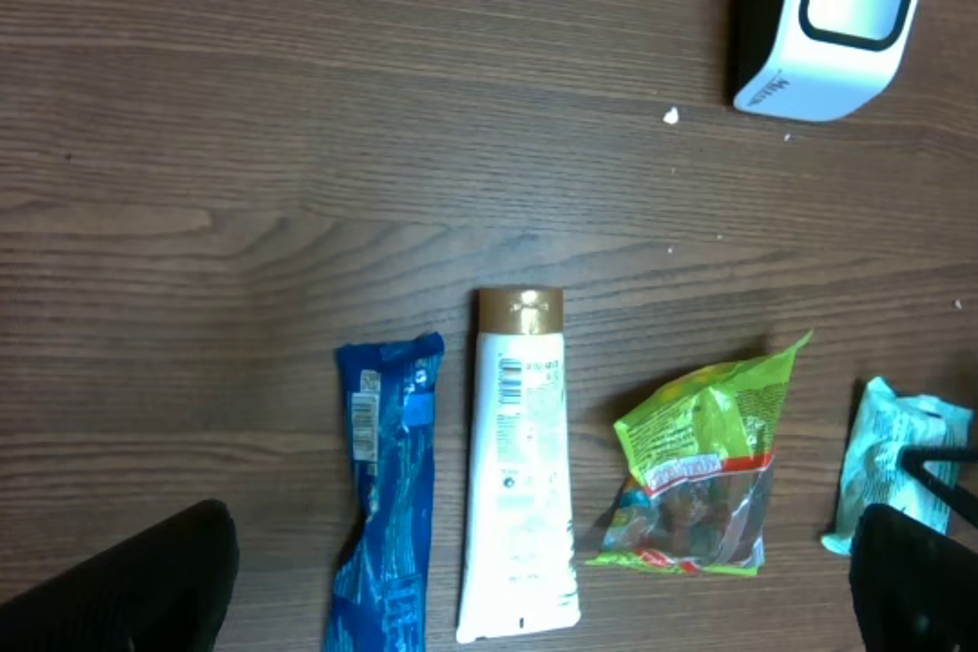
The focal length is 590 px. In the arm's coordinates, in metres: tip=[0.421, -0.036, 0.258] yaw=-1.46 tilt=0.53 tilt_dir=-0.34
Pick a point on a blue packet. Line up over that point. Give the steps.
Blue packet: at (375, 623)
Where the gripper would land: (427, 396)
Gap right in the picture ≈ -0.026 m
Gap up in the picture ≈ -0.125 m
Picture right, in the arm's axes = (cos(yaw), sin(yaw)) = (cos(-1.46), sin(-1.46)) = (0.111, -0.994)
Picture up, in the arm's axes = (-sin(yaw), cos(yaw)) = (0.994, 0.111)
Move = gap right * picture right + gap up * picture up = -0.026 * (0.111, -0.994) + (-0.125) * (0.994, 0.111) = (-0.127, 0.012) m
Goal = tip + move = (0.421, -0.036) + (-0.127, 0.012) = (0.294, -0.024) m
Length of the move = sqrt((-0.127)^2 + 0.012^2) = 0.128 m
Lined up already (within 0.02 m)? 0.128 >= 0.02, so no
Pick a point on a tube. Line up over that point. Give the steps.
Tube: at (520, 585)
Where the gripper would land: (427, 396)
Gap right in the picture ≈ 0.058 m
Gap up in the picture ≈ -0.114 m
Picture right, in the arm's axes = (cos(yaw), sin(yaw)) = (cos(-1.46), sin(-1.46)) = (0.111, -0.994)
Picture up, in the arm's axes = (-sin(yaw), cos(yaw)) = (0.994, 0.111)
Move = gap right * picture right + gap up * picture up = 0.058 * (0.111, -0.994) + (-0.114) * (0.994, 0.111) = (-0.107, -0.070) m
Goal = tip + move = (0.421, -0.036) + (-0.107, -0.070) = (0.314, -0.106) m
Length of the move = sqrt((-0.107)^2 + (-0.070)^2) = 0.128 m
Lined up already (within 0.02 m)? 0.128 >= 0.02, so no
